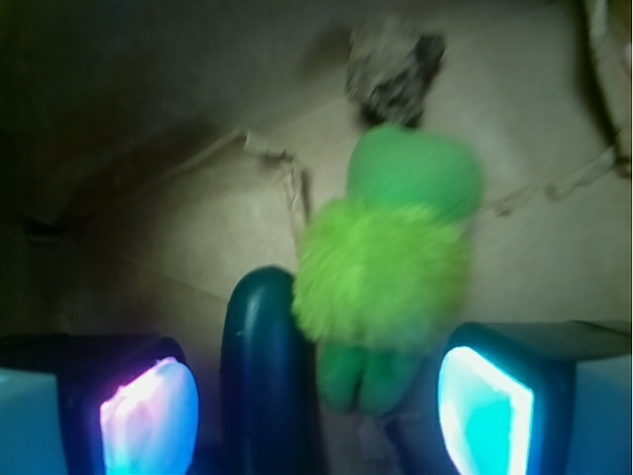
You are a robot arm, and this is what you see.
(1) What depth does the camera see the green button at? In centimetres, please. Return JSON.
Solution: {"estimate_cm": null}
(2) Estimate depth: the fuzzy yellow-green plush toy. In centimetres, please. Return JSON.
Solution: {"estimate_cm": 7.2}
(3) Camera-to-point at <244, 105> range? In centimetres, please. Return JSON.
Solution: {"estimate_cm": 12.4}
